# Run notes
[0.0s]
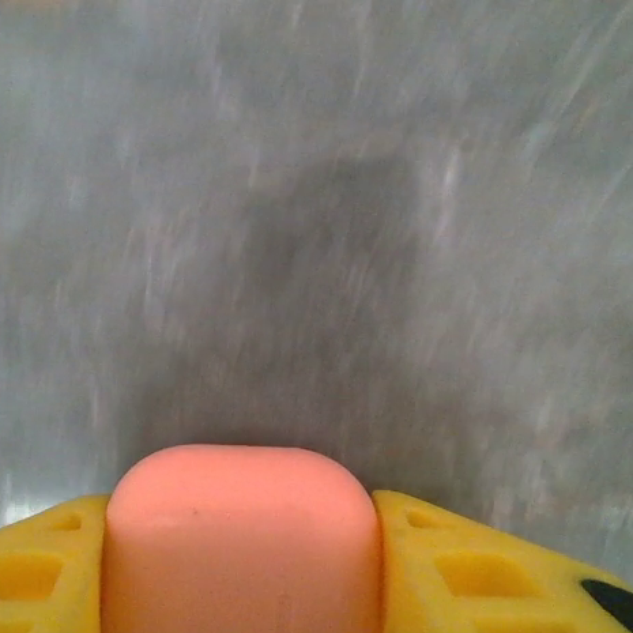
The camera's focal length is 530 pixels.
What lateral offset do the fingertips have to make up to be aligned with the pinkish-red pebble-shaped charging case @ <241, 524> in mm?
1 millimeter left
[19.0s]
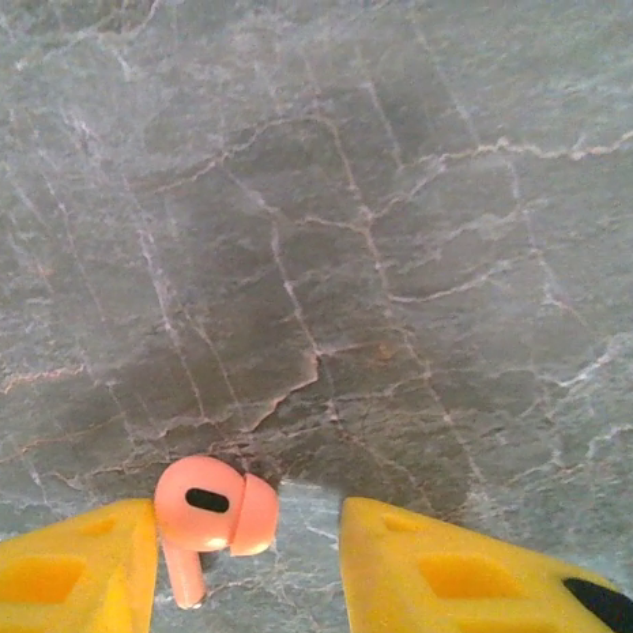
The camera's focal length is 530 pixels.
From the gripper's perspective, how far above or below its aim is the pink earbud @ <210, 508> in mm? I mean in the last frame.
3 millimeters up
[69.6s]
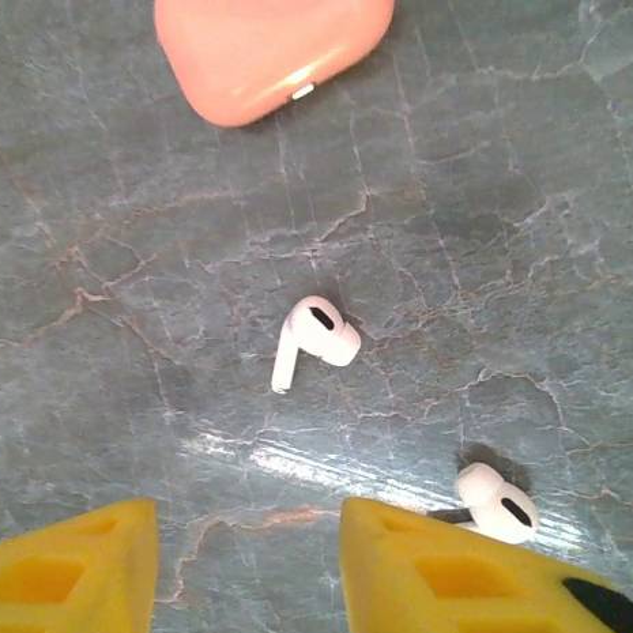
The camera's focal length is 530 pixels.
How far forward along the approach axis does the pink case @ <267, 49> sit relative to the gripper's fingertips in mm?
roughly 79 millimeters
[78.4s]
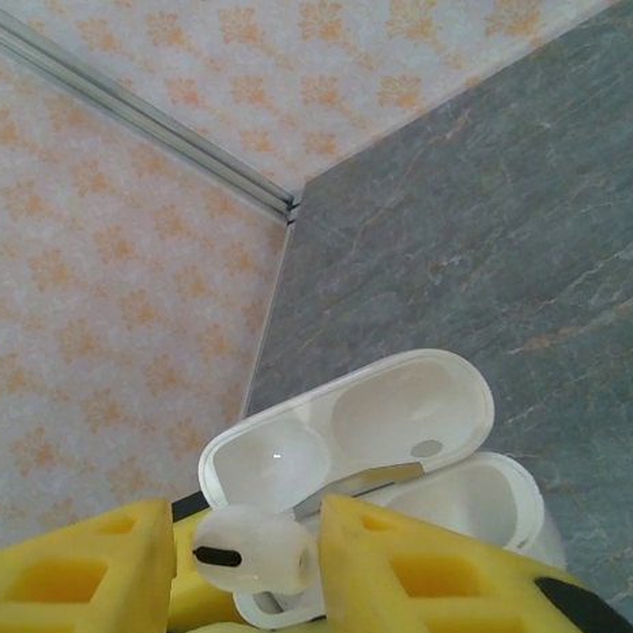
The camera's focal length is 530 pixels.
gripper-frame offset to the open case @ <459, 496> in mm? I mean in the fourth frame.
37 millimeters right; 5 millimeters up; 1 millimeter forward
